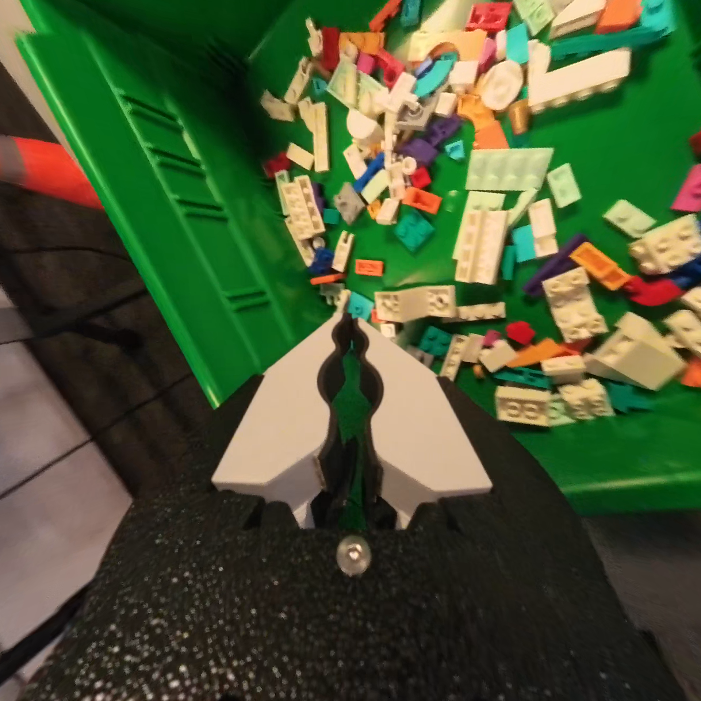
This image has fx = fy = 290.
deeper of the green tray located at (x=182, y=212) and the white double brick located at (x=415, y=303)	the white double brick
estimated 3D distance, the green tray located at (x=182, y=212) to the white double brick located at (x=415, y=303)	11.9 cm
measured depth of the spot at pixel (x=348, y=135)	16.3 cm
